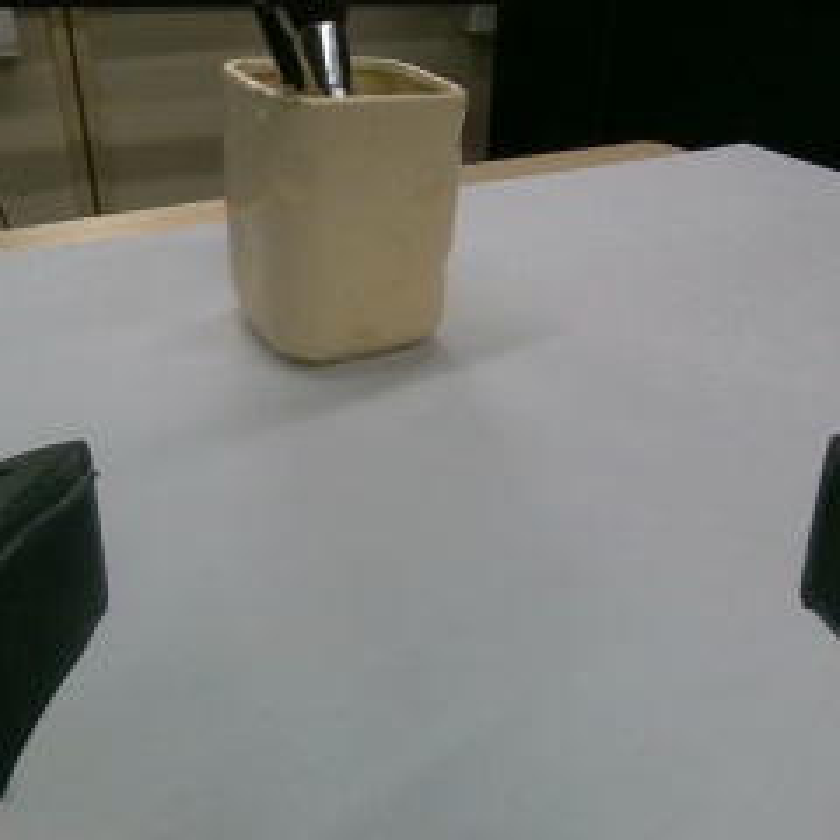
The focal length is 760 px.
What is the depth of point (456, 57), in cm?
178.3
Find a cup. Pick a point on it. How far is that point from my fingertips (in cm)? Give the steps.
Where the fingertips would meet: pixel (443, 470), depth ≈ 11.4 cm
Cup: pixel (337, 166), depth ≈ 27.2 cm
Ahead = object depth - fingertip depth = 27.2 - 11.4 = 15.8 cm
Right of the fingertips ≈ -2.4 cm
Down from the fingertips ≈ -9.8 cm
Straight-line distance = sqrt(ahead^2 + right^2 + down^2) = sqrt(15.8^2 + (-2.4)^2 + (-9.8)^2) = 18.7 cm
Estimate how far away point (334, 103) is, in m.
0.260
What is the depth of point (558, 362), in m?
0.340
